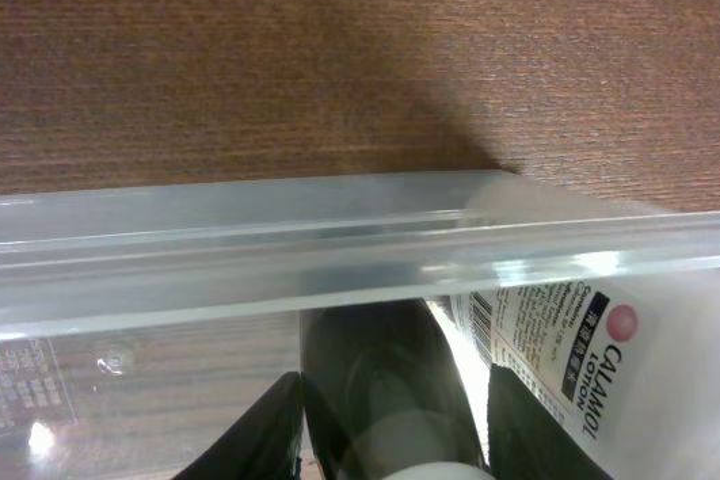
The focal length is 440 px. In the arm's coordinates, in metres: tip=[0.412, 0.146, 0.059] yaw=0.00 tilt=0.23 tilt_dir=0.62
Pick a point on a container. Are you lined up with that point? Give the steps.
Container: at (130, 290)
Going straight down, the gripper lands at: (377, 396)
Gap right in the image ≈ -0.033 m
Gap up in the image ≈ 0.041 m
Image right, in the arm's axes = (cos(yaw), sin(yaw)) = (cos(0.00), sin(0.00)) = (1.000, 0.000)
Image up, in the arm's axes = (-sin(yaw), cos(yaw)) = (0.000, 1.000)
Move = gap right × image right + gap up × image up = -0.033 × (1.000, 0.000) + 0.041 × (0.000, 1.000) = (-0.033, 0.041) m
Target = tip + move = (0.412, 0.146) + (-0.033, 0.041) = (0.379, 0.187) m
Length of the move = √((-0.033)² + 0.041²) = 0.053 m
Lined up (within 0.02 m)? 0.053 ≥ 0.02, so no
